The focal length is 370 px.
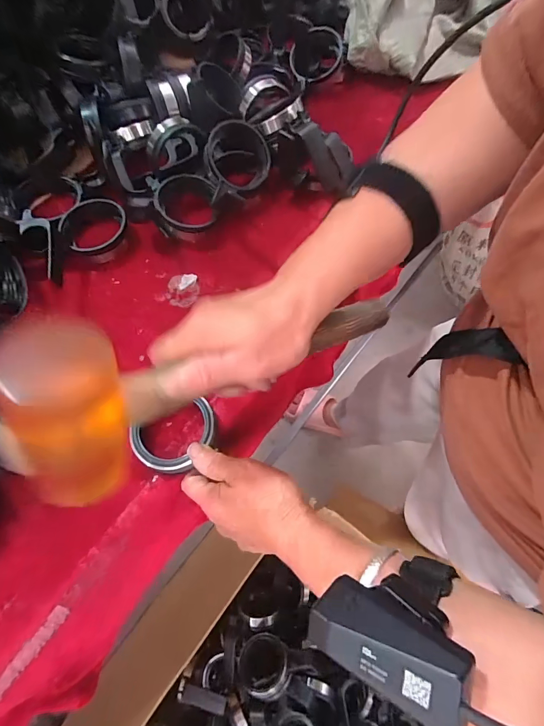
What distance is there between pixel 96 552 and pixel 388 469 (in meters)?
0.879

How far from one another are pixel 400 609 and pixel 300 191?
0.414 meters

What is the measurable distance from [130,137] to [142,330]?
0.239m

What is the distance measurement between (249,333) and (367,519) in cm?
61.8

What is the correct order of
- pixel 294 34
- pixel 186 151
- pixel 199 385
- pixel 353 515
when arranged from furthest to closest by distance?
1. pixel 353 515
2. pixel 294 34
3. pixel 186 151
4. pixel 199 385

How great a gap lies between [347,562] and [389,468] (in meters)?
0.856

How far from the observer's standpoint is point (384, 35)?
0.509 metres

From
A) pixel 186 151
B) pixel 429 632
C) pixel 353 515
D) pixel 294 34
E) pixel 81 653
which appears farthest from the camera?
pixel 353 515

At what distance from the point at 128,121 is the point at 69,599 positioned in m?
0.491

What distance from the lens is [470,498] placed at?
28.1cm

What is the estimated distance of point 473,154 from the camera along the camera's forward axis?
0.215 m

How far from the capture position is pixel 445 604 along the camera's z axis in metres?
0.201

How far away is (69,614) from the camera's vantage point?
277 millimetres

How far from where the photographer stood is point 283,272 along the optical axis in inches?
9.71

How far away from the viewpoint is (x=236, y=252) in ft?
1.346

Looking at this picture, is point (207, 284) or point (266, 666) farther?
point (266, 666)

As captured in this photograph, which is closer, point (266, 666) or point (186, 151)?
point (186, 151)

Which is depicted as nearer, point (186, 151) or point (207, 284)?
point (207, 284)

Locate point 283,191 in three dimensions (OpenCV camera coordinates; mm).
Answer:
(14, -202, 439)

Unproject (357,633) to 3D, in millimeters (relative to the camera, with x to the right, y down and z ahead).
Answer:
(40, 127, 175)

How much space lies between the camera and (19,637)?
26.6 cm

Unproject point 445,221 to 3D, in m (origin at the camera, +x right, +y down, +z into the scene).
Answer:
(0.113, -0.092, 0.244)

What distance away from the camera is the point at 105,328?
0.368 meters
